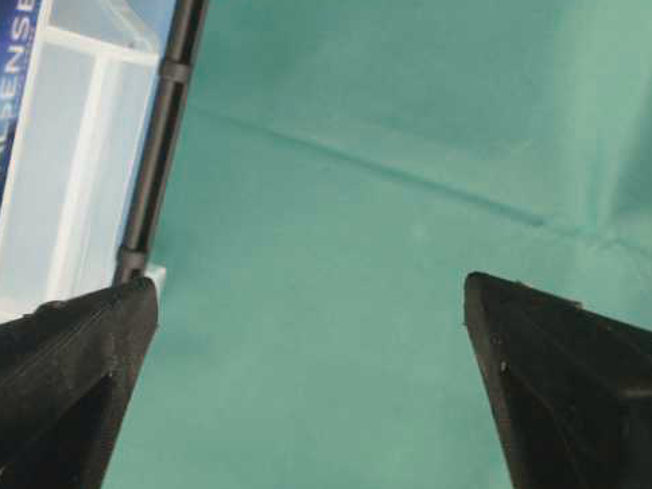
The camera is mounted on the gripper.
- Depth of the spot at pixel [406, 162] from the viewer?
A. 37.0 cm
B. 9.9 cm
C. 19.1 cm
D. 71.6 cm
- A
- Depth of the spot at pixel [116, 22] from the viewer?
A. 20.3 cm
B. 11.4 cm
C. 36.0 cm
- A
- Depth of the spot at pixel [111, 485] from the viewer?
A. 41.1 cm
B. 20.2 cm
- A
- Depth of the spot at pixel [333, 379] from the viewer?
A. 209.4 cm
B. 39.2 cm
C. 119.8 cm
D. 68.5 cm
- B
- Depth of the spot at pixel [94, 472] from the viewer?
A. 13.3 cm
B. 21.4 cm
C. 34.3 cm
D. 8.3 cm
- A
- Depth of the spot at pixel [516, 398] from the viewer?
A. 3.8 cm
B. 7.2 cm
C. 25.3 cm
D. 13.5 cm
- D
